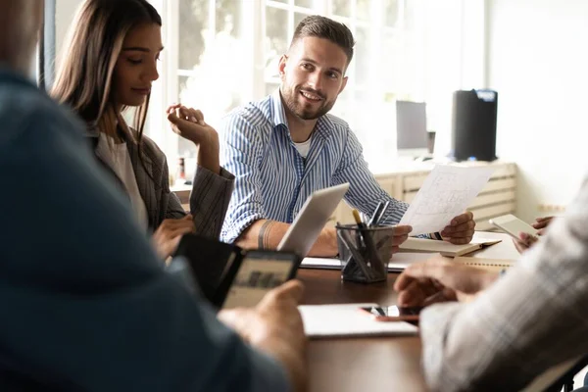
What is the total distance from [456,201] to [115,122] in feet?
3.07

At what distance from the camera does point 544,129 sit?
6555 millimetres

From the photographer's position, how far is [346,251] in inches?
62.1

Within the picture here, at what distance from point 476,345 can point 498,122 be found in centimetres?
625

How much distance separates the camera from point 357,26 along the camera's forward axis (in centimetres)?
552

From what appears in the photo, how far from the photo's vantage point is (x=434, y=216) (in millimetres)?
2062

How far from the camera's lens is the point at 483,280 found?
3.99 ft

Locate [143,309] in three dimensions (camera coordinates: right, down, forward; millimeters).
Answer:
(-107, 81, 545)

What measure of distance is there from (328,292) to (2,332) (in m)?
0.95

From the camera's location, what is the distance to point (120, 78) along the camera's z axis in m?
1.85

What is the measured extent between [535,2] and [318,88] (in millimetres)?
4689

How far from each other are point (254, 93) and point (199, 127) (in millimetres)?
2344

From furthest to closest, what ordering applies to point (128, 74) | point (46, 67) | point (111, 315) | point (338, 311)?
point (46, 67)
point (128, 74)
point (338, 311)
point (111, 315)

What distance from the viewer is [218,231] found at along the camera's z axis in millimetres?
2031

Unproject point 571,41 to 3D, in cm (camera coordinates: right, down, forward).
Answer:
(234, -130, 643)

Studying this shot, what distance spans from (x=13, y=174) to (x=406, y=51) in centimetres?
596

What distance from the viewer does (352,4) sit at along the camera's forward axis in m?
5.45

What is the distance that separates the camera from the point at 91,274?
52cm

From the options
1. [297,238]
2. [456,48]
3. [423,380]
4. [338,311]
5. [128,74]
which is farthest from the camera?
[456,48]

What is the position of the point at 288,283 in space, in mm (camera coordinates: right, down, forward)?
(-7, 117, 1017)

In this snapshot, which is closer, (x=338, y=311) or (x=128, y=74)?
(x=338, y=311)

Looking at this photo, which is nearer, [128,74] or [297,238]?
[297,238]

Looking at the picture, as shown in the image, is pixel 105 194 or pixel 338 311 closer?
pixel 105 194
